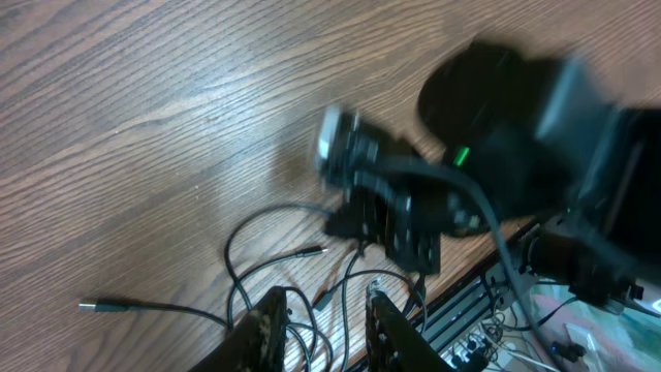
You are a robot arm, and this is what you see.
the spot at (394, 344) or the spot at (194, 96) nearer to camera
The spot at (394, 344).
I want to know how far the spot at (523, 94) is from the camera.
Approximately 5.3 inches.
Range to the spot at (142, 206)?
Approximately 12.9 inches.
The spot at (464, 103) or the spot at (49, 228), which one's closer?
The spot at (464, 103).
